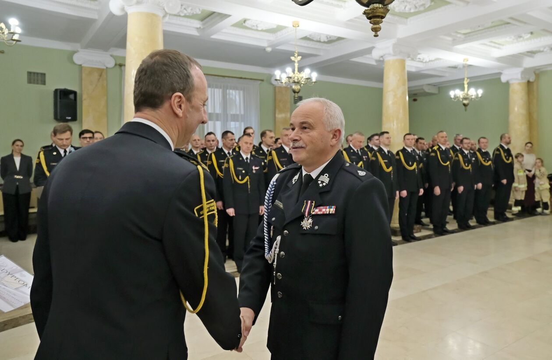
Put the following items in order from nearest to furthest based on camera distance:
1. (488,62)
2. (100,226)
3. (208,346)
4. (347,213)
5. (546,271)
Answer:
(100,226), (347,213), (208,346), (546,271), (488,62)

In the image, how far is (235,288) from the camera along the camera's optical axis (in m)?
1.19

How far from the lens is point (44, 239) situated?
1178 mm

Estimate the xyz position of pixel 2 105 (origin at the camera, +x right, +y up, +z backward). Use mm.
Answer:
(-5275, 1442, -8211)

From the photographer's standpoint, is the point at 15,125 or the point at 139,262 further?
the point at 15,125

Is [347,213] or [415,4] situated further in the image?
[415,4]

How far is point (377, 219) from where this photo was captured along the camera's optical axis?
147cm

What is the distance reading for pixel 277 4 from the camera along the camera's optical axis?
6.27m

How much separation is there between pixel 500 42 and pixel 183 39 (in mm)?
6826

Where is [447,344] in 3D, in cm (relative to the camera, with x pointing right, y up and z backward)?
(124, -118, -305)

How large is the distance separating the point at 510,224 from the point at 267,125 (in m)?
6.33

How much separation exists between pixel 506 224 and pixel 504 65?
442 cm

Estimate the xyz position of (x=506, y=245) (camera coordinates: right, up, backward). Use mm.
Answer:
(3386, -968, -6242)

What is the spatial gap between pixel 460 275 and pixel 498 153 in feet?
15.7

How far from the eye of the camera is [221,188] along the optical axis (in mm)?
5746

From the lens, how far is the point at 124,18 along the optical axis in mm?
6680

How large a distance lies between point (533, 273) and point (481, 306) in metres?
1.49

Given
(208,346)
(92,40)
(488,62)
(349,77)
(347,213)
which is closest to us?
(347,213)

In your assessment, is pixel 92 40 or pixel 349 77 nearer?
pixel 92 40

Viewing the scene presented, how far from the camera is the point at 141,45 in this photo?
502 cm

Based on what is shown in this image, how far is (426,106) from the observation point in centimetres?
1460

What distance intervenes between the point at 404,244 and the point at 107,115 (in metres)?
6.75

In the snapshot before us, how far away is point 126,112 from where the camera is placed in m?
5.11
